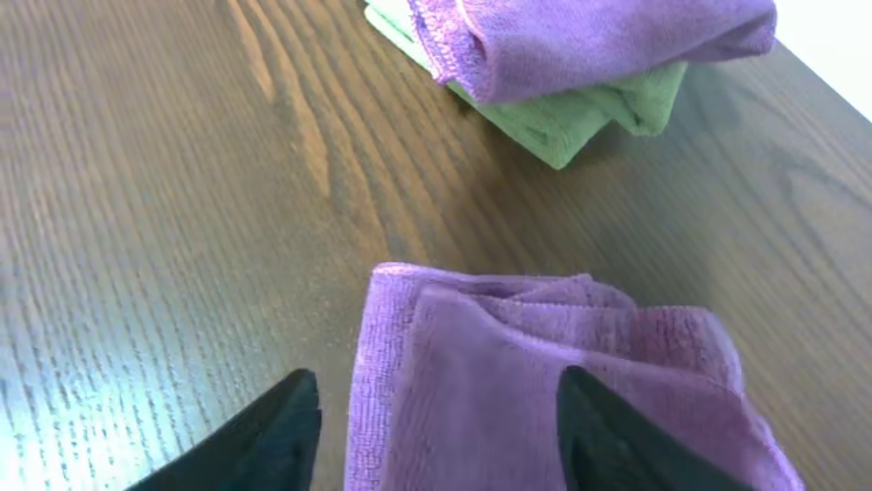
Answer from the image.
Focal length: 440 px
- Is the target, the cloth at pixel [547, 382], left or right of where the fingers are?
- right
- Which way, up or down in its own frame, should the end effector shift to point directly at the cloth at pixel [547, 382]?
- down
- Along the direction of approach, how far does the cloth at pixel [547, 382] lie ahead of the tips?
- 0.041 metres
